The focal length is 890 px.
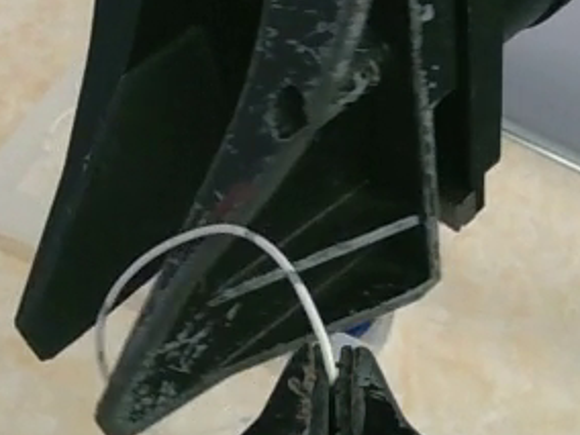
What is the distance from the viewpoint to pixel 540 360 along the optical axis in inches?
25.77

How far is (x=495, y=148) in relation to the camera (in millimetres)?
191

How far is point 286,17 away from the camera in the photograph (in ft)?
0.494

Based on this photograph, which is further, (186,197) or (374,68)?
(186,197)

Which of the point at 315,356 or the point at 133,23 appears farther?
the point at 133,23

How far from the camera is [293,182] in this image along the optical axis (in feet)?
0.579

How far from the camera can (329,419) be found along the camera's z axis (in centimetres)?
10.9

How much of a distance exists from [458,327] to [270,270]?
0.496m

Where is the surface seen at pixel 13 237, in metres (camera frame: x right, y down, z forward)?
(-0.194, 0.015, 0.630)

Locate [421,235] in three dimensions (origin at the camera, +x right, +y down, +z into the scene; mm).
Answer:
(28, 4, 189)

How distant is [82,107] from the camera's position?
0.191 metres

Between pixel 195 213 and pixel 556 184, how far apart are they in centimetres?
64.7

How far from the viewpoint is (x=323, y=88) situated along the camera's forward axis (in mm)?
151

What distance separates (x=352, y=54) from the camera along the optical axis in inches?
5.87

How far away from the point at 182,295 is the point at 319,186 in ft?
0.117

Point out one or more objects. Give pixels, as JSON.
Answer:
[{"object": "hair-thin cable", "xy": [307, 303]}]

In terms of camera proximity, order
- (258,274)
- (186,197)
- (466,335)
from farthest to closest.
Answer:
(466,335) > (186,197) > (258,274)

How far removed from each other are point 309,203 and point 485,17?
5.1 cm
